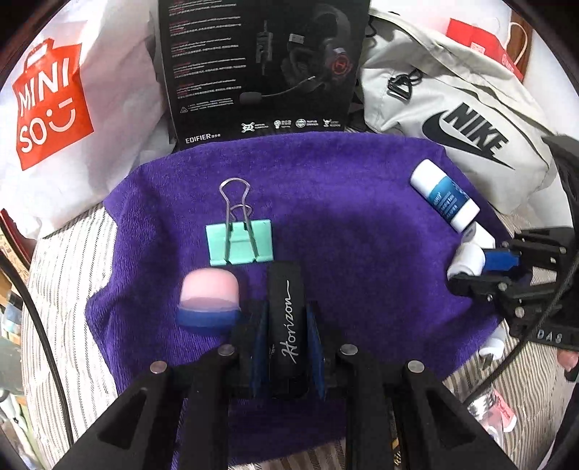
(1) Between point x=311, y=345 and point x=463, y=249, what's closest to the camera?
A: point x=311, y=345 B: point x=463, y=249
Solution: A: point x=311, y=345
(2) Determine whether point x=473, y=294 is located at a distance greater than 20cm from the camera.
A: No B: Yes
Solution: A: No
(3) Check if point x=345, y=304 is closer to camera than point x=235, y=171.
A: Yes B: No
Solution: A: Yes
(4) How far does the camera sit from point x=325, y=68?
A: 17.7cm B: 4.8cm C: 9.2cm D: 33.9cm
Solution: A: 17.7cm
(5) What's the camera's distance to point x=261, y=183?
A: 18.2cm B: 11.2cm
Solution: A: 18.2cm
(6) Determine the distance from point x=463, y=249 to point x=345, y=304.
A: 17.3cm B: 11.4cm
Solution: B: 11.4cm
